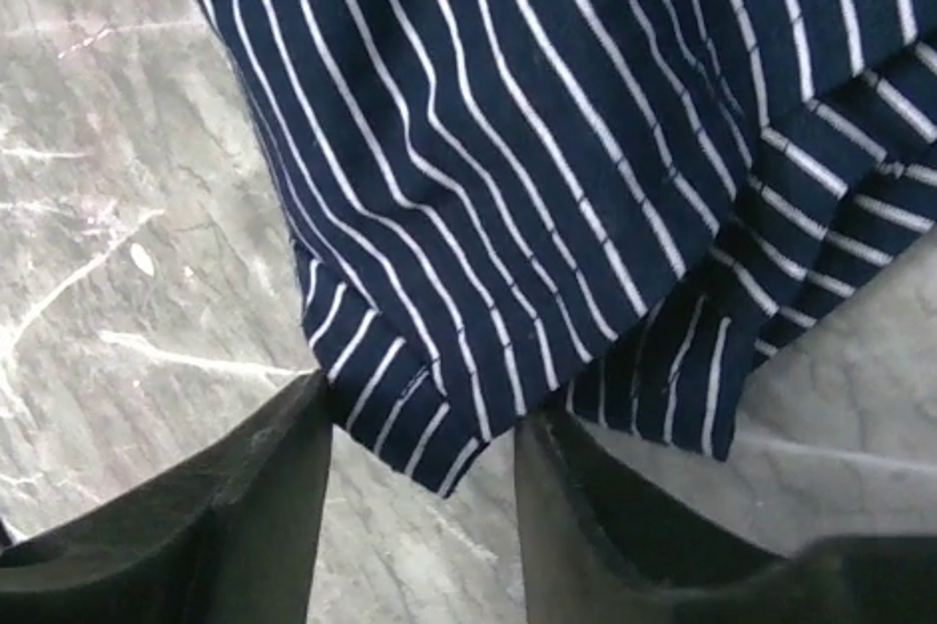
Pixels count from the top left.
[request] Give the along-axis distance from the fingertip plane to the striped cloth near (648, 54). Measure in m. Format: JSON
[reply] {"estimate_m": 0.014}
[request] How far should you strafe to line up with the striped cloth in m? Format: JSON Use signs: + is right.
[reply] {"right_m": 0.031}
